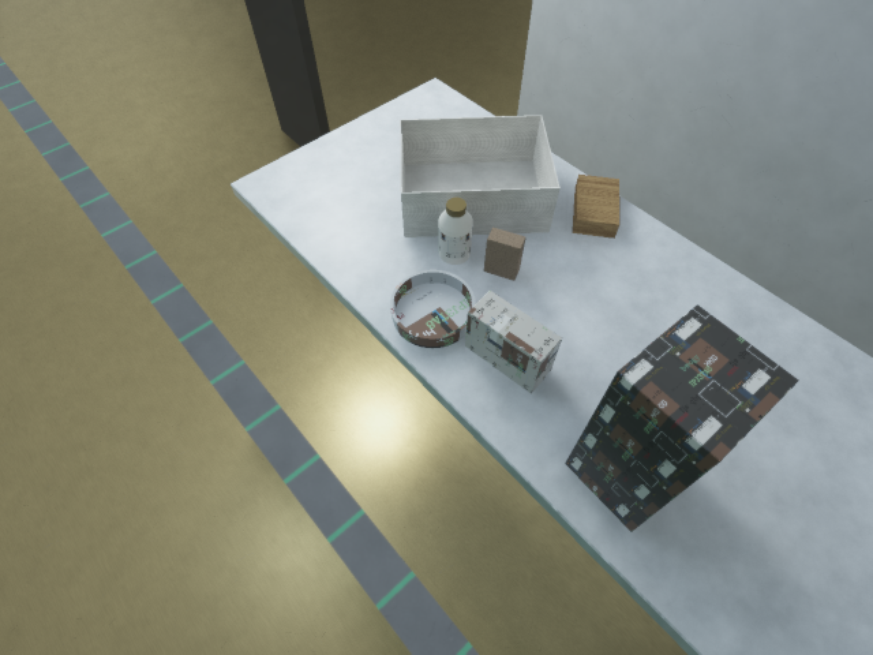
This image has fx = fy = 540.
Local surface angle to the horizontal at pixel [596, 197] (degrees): 0 deg
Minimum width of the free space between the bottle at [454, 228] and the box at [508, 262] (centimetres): 3.2 cm
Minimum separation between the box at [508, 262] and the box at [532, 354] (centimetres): 9.7 cm
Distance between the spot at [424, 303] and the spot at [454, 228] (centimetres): 12.2 cm
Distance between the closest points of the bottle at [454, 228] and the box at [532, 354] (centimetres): 12.6 cm
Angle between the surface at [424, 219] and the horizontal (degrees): 90 deg
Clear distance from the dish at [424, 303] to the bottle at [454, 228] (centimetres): 3.8 cm
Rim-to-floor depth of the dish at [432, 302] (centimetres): 2.5 cm
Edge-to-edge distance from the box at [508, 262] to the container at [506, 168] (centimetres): 5.6 cm
